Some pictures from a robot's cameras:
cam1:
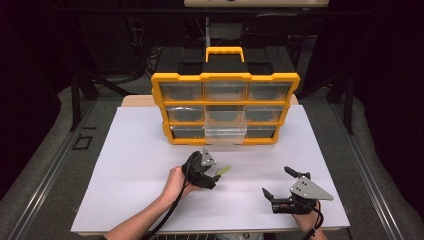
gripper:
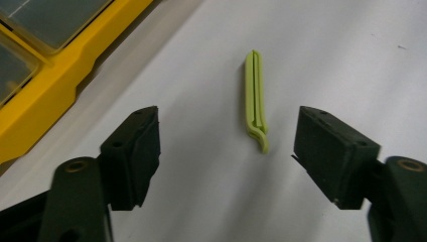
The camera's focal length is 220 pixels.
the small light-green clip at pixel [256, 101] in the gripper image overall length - 58 mm
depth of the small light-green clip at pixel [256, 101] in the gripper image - 130 mm
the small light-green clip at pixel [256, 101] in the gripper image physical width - 11 mm
